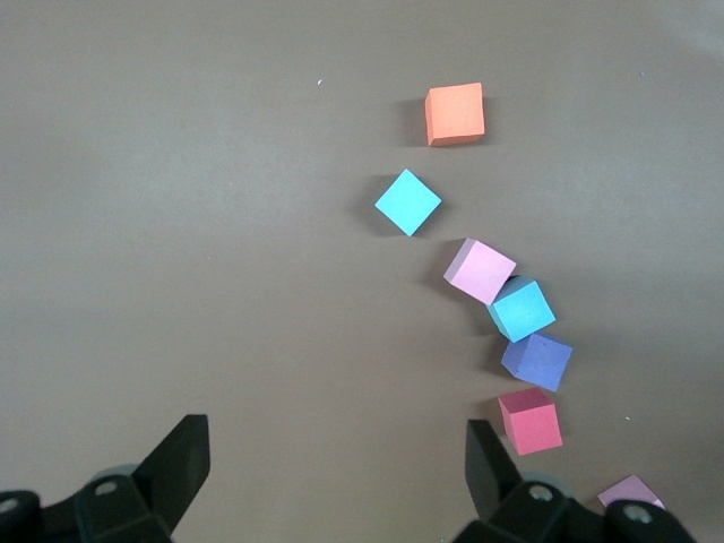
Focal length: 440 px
If the wrist camera rolled 180 degrees about its lens axis, on which side of the light blue block at pixel (408, 203) would the light blue cube at pixel (518, 310) appear, left or right?
Answer:
Left
Going from the top of the image toward the bottom, which do you get to later: the light blue cube at pixel (518, 310) or the light blue block at pixel (408, 203)?
Answer:
The light blue cube
